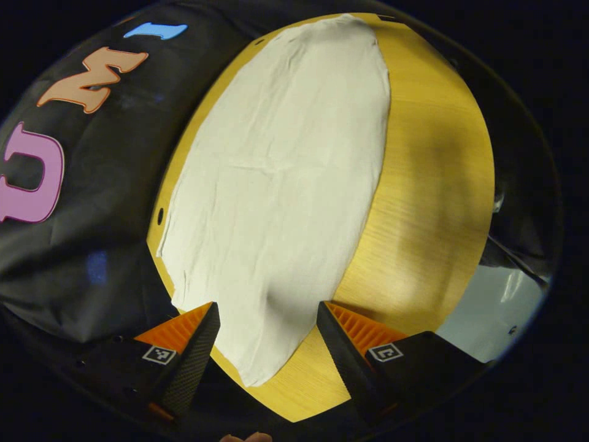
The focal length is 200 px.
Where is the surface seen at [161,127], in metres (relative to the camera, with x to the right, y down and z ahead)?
(-0.400, -0.341, 0.443)

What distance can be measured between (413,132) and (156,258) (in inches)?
23.72

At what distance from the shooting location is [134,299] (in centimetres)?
43.7

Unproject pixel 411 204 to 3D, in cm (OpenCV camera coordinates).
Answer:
(8.5, -1.4, 12.4)

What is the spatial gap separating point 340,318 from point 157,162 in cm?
65.7

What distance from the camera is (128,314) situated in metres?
0.40

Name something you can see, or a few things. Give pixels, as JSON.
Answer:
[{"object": "trousers", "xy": [274, 196]}]

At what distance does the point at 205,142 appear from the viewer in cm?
34.6

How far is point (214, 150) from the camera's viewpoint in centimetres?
31.2

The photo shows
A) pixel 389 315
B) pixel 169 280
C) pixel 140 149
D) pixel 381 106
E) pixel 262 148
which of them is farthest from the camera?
pixel 140 149

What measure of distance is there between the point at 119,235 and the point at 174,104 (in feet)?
1.71

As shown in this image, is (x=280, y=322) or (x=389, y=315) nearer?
(x=389, y=315)

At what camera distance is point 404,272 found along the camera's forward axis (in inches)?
4.68

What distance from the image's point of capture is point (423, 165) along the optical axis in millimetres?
120

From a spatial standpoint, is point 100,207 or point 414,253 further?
point 100,207

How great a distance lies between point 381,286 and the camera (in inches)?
4.96

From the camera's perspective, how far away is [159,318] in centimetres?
49.6

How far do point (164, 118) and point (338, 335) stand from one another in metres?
0.70
